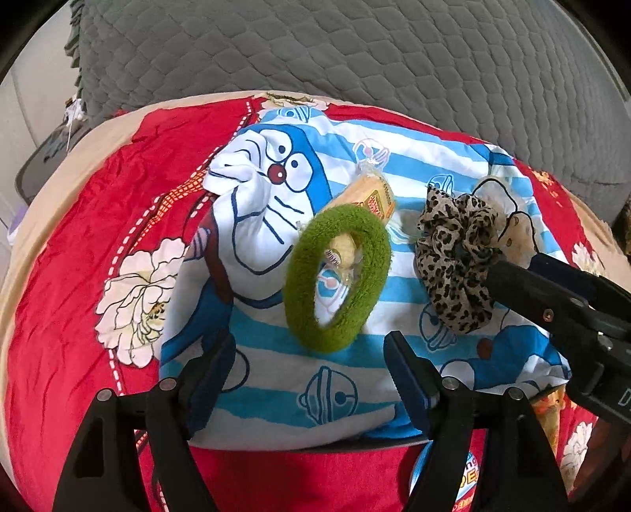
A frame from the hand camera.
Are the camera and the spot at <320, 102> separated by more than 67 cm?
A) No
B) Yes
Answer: A
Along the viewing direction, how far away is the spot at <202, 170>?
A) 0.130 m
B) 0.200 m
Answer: B
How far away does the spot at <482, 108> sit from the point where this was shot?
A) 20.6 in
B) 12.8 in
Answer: B
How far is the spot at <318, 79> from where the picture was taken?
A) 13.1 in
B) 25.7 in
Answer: A
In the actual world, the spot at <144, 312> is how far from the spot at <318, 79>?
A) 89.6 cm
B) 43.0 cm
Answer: B
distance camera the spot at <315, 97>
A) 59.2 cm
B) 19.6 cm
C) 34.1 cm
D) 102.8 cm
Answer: C
